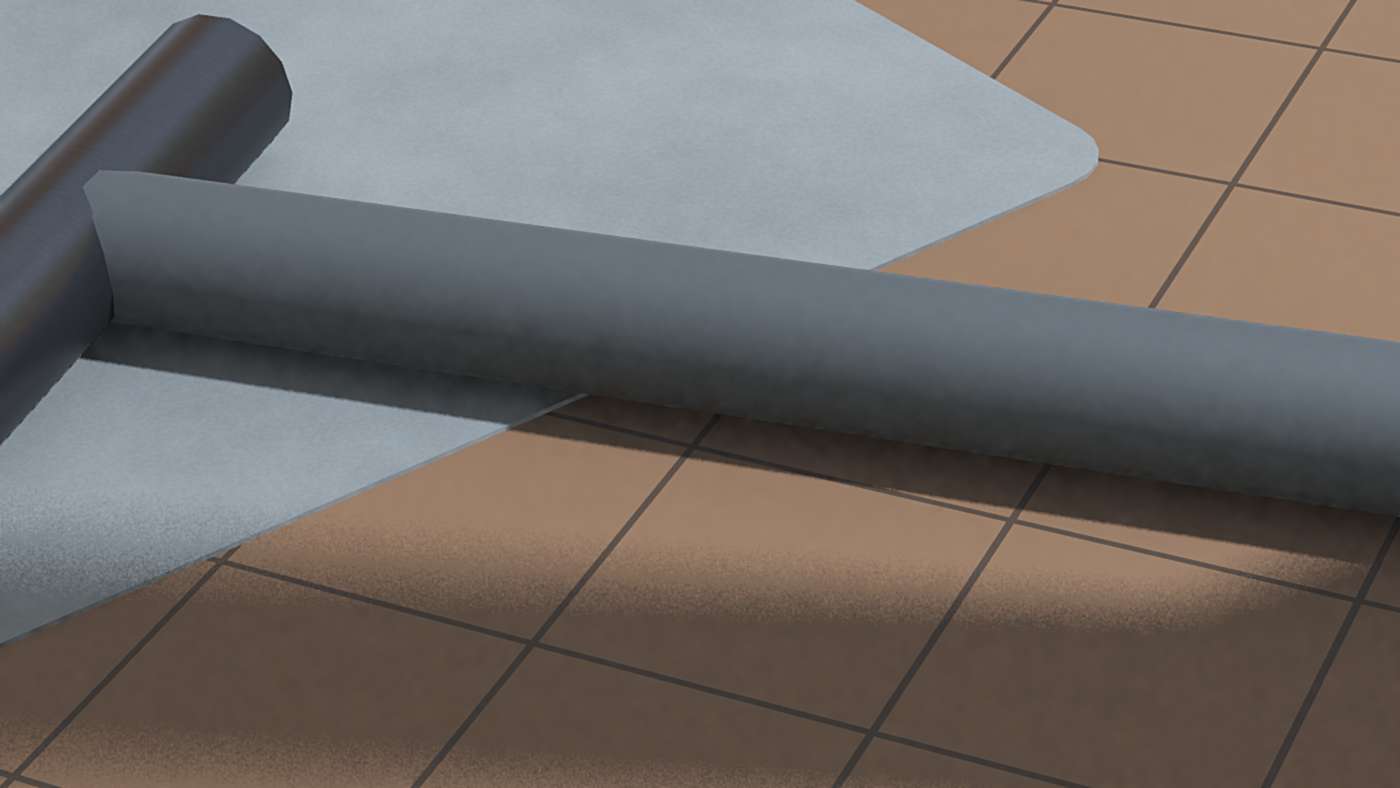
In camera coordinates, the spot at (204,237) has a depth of 0.51 meters.
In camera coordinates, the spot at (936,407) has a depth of 0.47 meters.
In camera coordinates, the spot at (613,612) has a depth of 0.46 meters.
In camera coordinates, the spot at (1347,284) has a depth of 0.52 meters.
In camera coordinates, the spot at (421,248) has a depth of 0.50 meters.
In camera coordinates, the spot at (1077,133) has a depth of 0.57 meters.
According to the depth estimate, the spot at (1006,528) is 0.47 meters from the camera.
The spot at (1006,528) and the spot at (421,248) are 0.10 meters apart.
